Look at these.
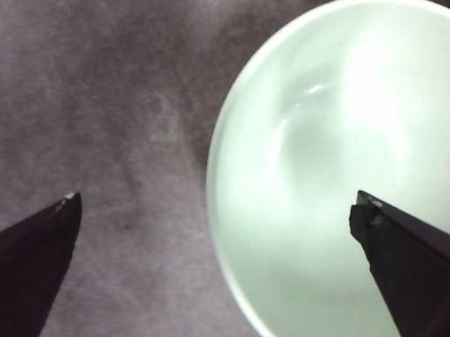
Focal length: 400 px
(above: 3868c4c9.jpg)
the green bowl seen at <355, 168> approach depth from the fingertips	2.5 in.
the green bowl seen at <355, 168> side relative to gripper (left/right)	Right.
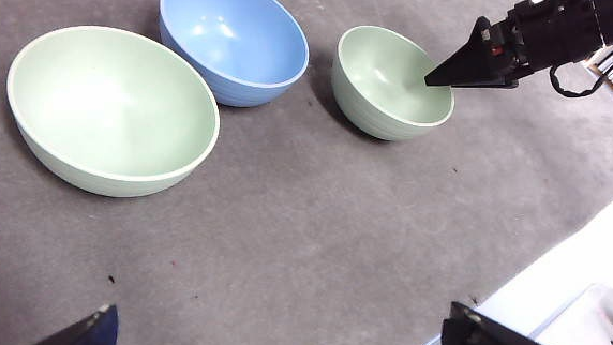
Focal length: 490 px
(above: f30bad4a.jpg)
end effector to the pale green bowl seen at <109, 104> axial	11.0 in.
